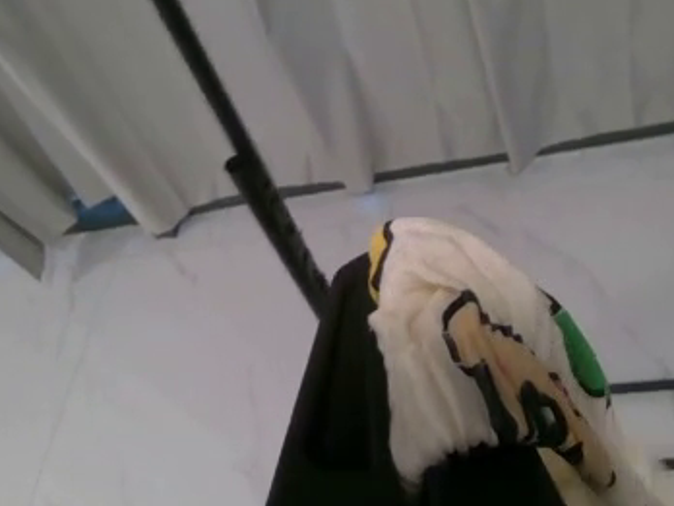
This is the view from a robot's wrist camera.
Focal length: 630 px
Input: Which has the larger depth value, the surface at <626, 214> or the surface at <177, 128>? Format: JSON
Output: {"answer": "surface at <177, 128>"}
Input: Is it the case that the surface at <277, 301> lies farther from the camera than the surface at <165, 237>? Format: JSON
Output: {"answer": false}
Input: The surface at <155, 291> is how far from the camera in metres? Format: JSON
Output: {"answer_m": 1.64}
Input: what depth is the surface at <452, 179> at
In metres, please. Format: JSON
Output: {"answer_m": 1.57}
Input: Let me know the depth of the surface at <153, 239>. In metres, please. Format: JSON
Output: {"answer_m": 1.76}
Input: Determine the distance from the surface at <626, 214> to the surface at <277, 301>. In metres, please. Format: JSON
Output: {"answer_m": 0.80}
